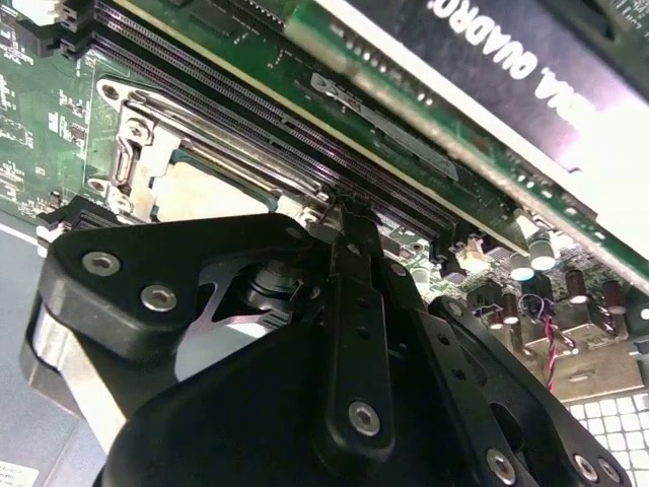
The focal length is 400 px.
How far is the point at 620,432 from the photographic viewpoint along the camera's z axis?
0.479 ft

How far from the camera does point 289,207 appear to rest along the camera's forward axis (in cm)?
15.4

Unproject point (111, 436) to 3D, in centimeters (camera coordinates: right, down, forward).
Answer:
(-3.4, 3.1, 6.4)

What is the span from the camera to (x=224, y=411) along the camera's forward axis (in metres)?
0.061

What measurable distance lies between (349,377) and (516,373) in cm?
5.3

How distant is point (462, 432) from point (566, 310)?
0.129 m

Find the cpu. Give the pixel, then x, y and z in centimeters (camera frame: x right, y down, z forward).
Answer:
(208, 193), at (-4.3, -1.8, 15.3)

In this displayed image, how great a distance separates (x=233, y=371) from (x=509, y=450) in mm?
49

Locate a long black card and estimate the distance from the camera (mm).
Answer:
(527, 60), 37 mm

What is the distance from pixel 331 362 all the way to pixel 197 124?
10.0 centimetres

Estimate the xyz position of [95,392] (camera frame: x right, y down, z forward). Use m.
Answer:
(-0.038, 0.025, 0.066)

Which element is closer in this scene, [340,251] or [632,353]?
[340,251]

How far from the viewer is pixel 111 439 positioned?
0.064m

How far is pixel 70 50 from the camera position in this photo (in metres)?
0.110

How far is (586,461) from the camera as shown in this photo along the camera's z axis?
7.7 cm

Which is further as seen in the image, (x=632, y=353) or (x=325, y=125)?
(x=632, y=353)

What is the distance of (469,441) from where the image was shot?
65 millimetres

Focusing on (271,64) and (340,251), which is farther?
(340,251)

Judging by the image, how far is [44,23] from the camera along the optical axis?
10.0cm
